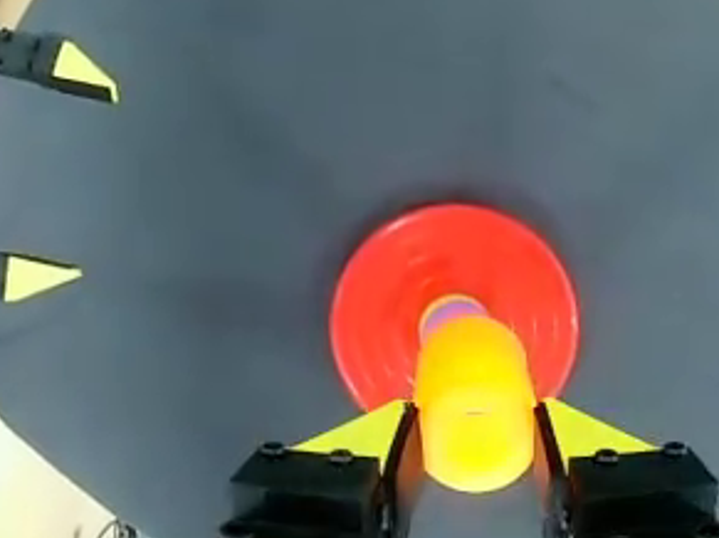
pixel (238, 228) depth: 38.7 cm
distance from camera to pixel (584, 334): 34.9 cm
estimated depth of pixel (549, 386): 33.2 cm
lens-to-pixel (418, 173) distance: 36.8 cm
